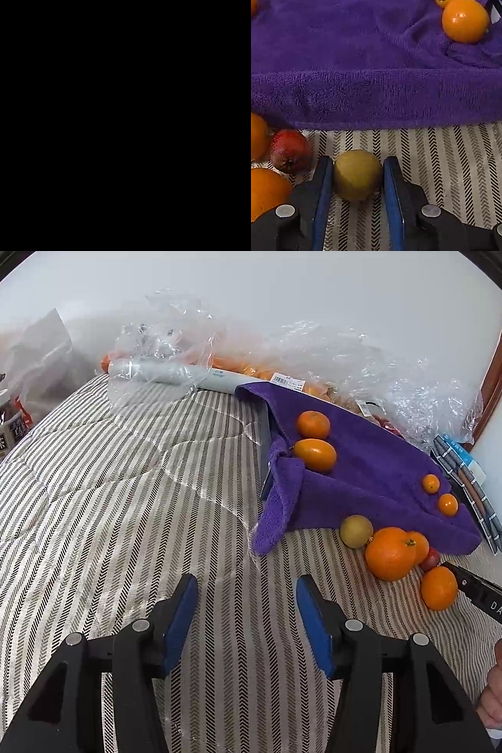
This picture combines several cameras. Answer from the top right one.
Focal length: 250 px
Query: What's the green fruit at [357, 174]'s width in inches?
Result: 0.8 inches
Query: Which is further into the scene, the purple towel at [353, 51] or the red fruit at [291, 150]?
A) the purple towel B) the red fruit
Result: A)
